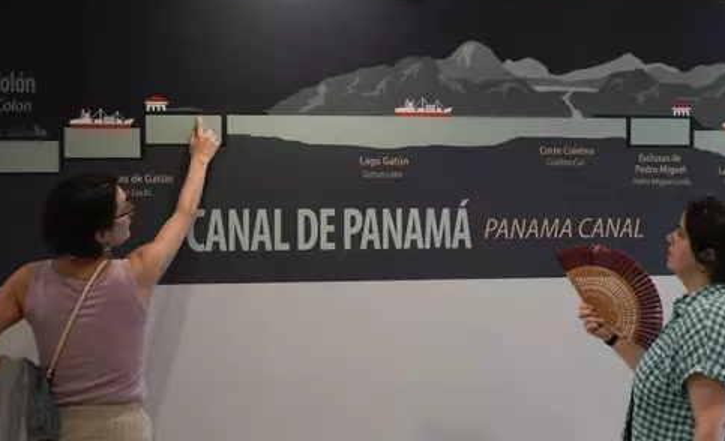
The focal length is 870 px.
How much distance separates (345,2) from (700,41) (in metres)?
1.32

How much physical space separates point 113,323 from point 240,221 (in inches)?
31.0

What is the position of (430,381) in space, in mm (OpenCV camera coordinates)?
(234, 559, 3028)

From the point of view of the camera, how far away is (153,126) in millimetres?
2831

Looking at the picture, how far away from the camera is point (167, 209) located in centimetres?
285

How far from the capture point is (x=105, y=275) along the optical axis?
2198 millimetres

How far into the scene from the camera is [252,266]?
9.57 feet

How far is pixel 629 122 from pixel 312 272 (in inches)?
49.8

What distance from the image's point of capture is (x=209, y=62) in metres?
2.86

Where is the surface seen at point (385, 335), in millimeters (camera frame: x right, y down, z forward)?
(77, 394, 2994)

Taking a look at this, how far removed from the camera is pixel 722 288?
6.48ft

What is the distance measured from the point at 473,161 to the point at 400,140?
273 mm

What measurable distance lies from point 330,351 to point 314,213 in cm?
47

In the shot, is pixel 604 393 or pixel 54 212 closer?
pixel 54 212

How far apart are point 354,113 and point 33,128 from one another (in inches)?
40.7

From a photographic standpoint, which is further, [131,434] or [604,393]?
[604,393]

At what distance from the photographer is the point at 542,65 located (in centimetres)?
306

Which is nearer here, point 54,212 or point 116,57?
point 54,212

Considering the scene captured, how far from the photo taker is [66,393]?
2193mm

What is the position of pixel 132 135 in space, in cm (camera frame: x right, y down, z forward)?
(-74, -27, 282)

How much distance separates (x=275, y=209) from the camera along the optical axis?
2922 mm
